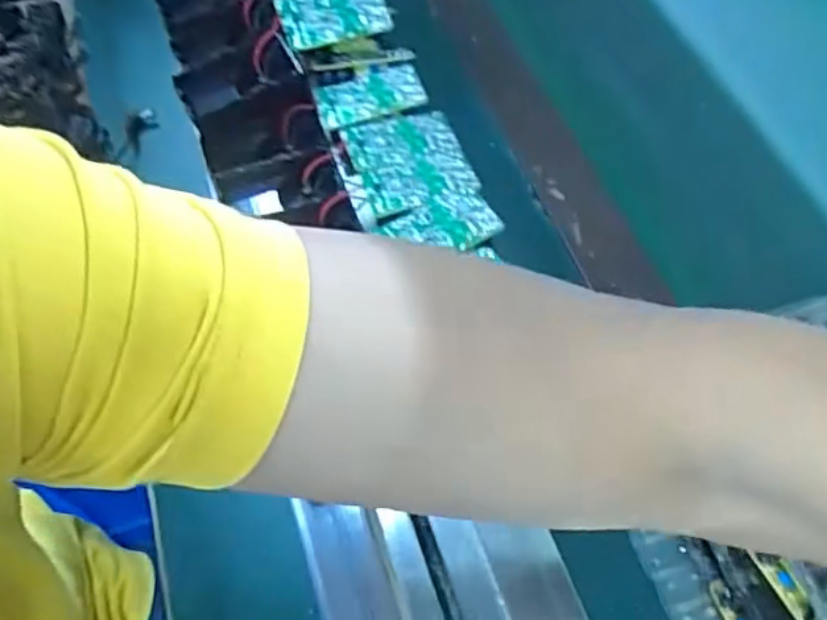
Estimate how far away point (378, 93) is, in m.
0.451
